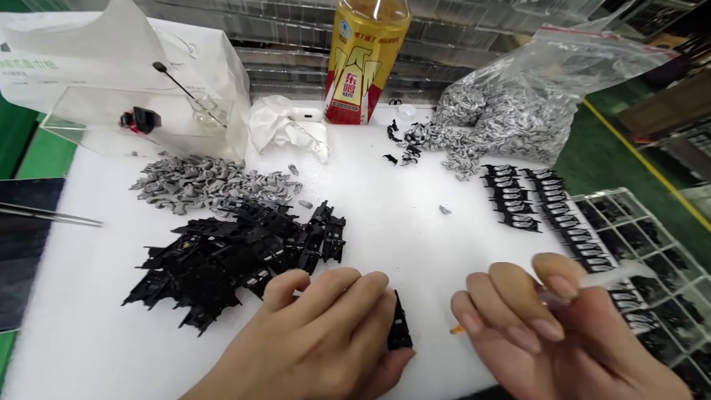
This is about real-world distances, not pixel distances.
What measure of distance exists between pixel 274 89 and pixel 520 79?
0.330m

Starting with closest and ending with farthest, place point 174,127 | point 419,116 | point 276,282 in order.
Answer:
point 276,282 < point 174,127 < point 419,116

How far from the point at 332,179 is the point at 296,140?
6.8 centimetres

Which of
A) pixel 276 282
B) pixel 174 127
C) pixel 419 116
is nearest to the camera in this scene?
pixel 276 282

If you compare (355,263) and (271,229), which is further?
(355,263)

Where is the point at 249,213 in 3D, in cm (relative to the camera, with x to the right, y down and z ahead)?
(-8.9, 1.6, 16.6)

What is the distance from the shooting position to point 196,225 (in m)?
0.165

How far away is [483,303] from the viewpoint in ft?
0.406

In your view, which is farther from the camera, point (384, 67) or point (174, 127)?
point (384, 67)

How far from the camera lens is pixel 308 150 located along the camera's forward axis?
0.238 meters

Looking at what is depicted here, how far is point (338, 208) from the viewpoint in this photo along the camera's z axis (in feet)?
0.729

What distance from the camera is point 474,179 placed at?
0.276 meters

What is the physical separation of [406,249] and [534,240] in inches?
6.65

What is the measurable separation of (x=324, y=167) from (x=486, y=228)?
8.50 inches

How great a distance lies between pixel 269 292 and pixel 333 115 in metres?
0.275

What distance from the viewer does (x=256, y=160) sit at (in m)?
0.226

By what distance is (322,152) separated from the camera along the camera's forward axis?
0.238m

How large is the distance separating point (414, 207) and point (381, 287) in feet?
0.441

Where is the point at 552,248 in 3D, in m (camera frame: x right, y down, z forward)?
(0.240, 0.080, 0.248)

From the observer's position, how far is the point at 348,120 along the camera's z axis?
0.280 metres

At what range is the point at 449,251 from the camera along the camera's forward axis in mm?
222

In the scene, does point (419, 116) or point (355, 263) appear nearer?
point (355, 263)

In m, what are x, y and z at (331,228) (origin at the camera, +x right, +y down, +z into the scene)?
(-0.024, 0.038, 0.196)
